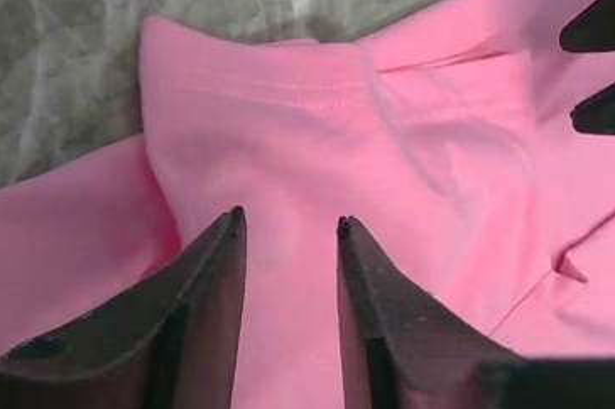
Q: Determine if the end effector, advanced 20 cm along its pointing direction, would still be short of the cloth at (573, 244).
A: No
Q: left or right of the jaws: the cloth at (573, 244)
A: right
